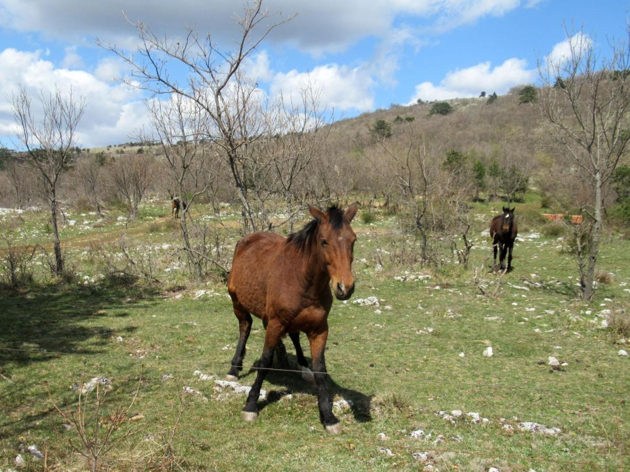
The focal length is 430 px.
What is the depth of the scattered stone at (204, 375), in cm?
548.4
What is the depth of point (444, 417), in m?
4.441
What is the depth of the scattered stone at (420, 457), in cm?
368.0
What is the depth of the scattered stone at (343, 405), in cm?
468.4
